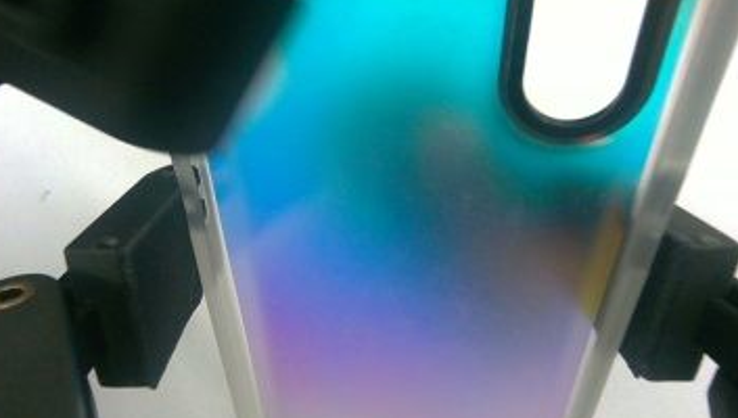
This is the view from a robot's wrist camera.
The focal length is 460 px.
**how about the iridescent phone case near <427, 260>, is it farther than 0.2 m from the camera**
No.

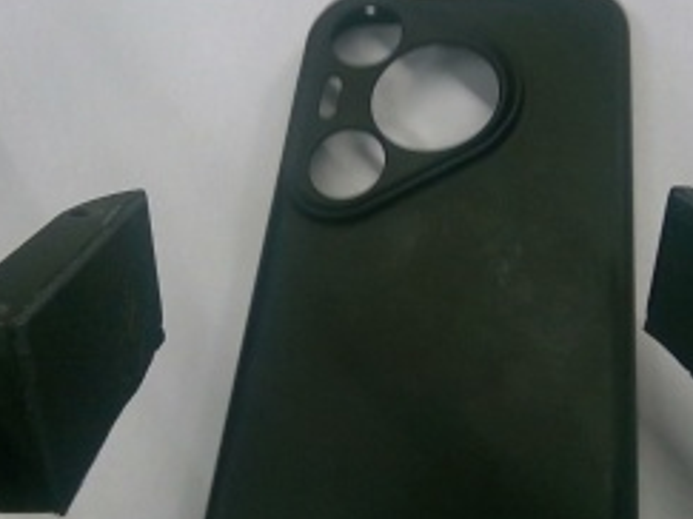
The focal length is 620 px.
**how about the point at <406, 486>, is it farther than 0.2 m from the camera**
No.

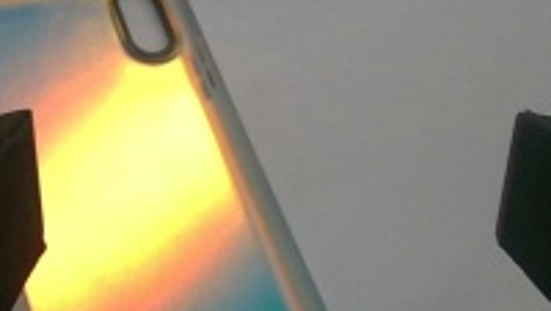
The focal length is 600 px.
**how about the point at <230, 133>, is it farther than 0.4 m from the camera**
No.

